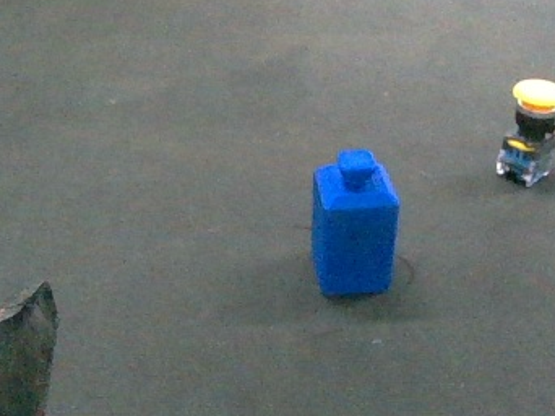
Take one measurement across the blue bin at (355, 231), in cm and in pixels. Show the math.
Physical size ≈ 9.4 cm
Edge pixels: (355, 150), (355, 293)
Size in the image = 293 - 150 = 143 px
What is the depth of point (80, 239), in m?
0.48
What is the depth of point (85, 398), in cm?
35.9
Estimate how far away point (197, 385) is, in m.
0.37
